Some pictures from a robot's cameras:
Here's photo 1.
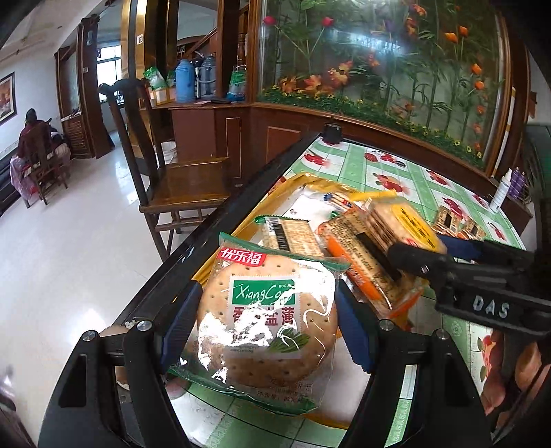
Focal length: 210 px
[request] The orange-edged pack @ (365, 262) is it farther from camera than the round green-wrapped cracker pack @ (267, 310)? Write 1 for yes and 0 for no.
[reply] 1
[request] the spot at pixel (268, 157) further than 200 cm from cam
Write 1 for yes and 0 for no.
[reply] 0
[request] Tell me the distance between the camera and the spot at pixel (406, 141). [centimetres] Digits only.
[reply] 102.1
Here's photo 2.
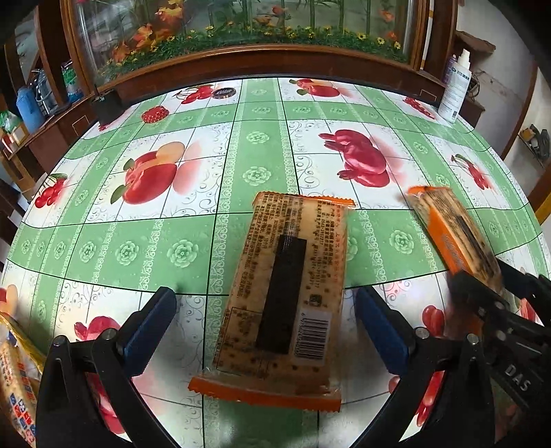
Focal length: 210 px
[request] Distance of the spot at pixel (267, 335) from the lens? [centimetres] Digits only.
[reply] 8.4
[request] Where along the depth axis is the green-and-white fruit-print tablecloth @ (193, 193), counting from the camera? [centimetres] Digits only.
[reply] 16.1
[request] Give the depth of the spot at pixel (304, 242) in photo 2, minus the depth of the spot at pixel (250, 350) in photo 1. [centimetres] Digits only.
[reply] 2.2
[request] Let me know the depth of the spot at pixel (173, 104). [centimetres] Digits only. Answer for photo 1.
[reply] 134.5
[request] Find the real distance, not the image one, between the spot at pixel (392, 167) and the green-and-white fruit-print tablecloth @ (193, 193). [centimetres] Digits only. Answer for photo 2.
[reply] 18.5
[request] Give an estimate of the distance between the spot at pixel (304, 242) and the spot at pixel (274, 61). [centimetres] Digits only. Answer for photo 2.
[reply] 99.6
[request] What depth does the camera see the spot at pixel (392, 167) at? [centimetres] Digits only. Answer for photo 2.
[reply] 17.4
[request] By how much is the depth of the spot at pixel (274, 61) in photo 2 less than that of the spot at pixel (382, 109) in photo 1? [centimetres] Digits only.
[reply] 28.5
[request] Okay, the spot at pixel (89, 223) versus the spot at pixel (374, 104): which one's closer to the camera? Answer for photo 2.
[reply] spot at pixel (89, 223)
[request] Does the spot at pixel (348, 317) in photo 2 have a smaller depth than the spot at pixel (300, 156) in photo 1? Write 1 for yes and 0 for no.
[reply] 1
